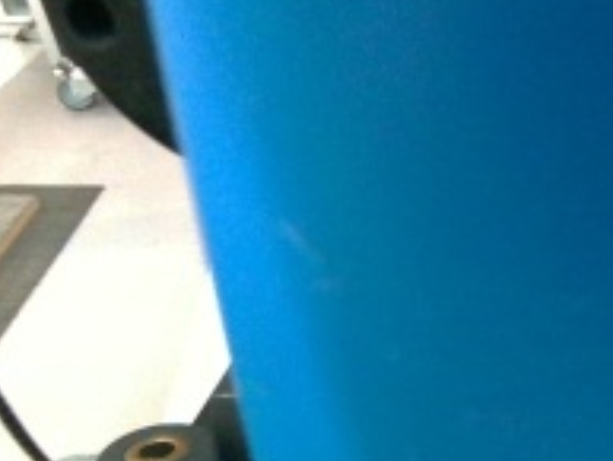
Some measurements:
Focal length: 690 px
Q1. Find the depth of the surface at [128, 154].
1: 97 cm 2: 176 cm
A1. 2

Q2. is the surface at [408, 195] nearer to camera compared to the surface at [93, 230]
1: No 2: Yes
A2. 2

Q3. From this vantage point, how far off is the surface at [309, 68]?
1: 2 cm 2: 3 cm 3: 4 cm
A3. 3

